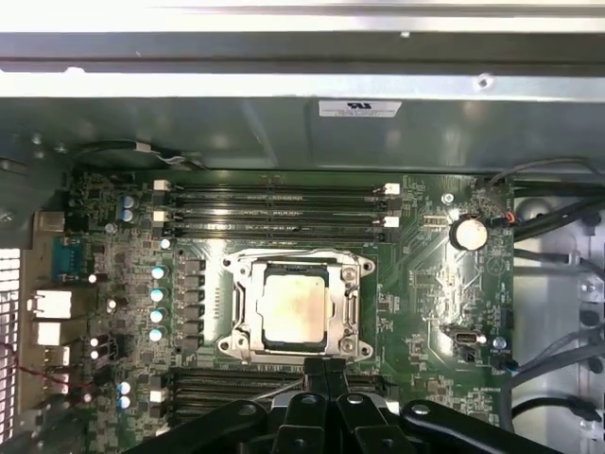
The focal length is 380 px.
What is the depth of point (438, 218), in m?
0.248
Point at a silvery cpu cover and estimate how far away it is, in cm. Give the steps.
Location: (351, 304)
Edges: (233, 304), (359, 308)
Size in pixels = √((359 - 233)² + (308 - 304)²) = 126 px
True size ≈ 8.3 cm
Depth = focal length · true size / size in pixels = 380 · 8.3 / 126 = 25.0 cm
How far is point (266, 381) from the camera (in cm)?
24.7
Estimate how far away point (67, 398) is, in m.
0.248
